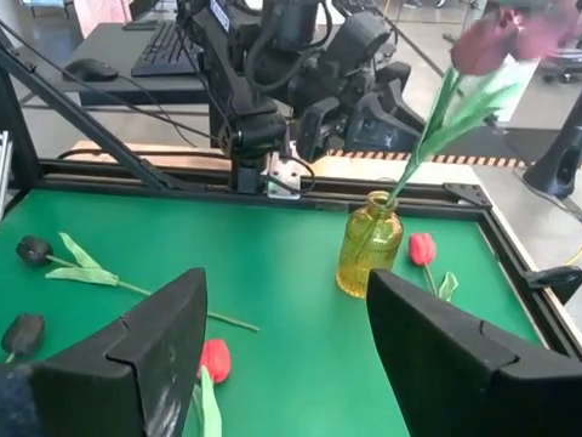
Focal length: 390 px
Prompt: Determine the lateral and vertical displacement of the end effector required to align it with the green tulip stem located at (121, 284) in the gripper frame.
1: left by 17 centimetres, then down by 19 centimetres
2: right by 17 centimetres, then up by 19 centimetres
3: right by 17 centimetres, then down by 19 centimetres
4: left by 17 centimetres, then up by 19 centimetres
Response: 1

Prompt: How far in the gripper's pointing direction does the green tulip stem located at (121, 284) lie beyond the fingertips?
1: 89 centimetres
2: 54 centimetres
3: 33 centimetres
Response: 3

